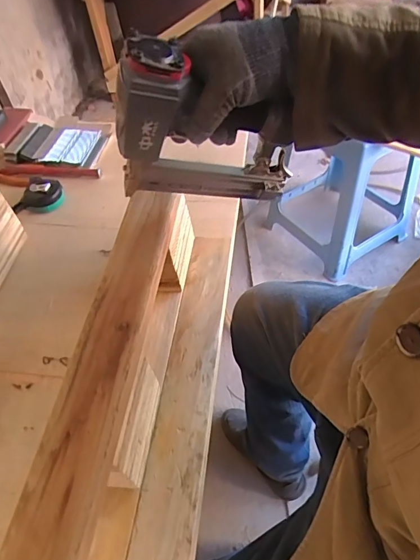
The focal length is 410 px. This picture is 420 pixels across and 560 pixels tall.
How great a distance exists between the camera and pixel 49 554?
0.292 meters

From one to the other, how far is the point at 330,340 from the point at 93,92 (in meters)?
1.774

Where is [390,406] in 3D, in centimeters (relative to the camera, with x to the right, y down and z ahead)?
(11.9, 8.3, 26.1)

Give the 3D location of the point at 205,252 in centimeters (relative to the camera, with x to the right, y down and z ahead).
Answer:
(-0.7, -4.0, 64.2)

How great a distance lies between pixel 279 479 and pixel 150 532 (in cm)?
57.0

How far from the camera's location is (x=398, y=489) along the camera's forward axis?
26.5cm

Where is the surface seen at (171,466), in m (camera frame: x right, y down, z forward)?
(-0.040, 0.198, 0.419)

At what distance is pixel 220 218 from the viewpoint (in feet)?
2.358

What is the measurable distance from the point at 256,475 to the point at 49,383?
0.638 meters

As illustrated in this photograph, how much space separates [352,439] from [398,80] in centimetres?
34.4

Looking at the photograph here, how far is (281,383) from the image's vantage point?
754 mm

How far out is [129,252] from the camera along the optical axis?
509 mm

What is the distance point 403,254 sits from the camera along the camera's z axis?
1387 mm

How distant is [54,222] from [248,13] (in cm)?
175.0

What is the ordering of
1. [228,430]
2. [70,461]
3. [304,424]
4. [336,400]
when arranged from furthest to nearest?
[228,430], [304,424], [336,400], [70,461]

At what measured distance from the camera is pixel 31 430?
492 mm

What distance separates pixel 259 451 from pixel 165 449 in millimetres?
515

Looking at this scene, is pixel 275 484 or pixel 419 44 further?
pixel 275 484

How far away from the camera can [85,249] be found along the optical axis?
0.695 metres

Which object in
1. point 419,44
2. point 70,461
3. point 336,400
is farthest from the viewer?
point 336,400

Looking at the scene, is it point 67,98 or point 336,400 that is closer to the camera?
point 336,400

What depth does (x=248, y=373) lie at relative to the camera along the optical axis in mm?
790

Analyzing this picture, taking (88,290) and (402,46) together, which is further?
(88,290)
